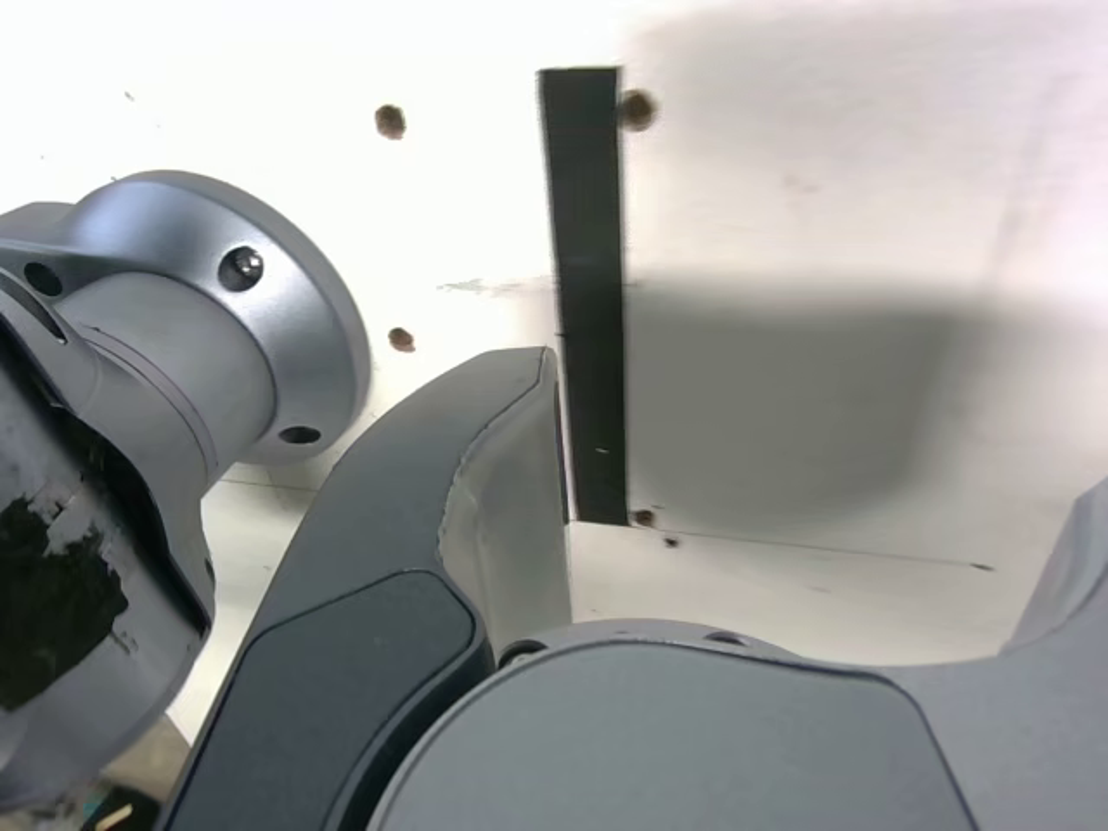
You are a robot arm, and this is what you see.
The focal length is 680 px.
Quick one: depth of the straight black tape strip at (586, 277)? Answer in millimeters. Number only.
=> 190
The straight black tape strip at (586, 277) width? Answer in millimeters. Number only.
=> 19
